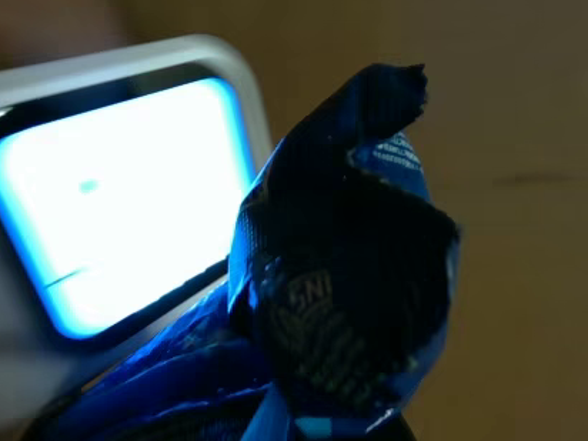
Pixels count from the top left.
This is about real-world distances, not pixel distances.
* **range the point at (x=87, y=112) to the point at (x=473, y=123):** 15.5 cm
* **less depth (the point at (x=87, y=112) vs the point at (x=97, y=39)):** The point at (x=87, y=112)
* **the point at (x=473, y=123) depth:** 20.2 cm
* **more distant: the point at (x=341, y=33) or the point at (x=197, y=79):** The point at (x=341, y=33)
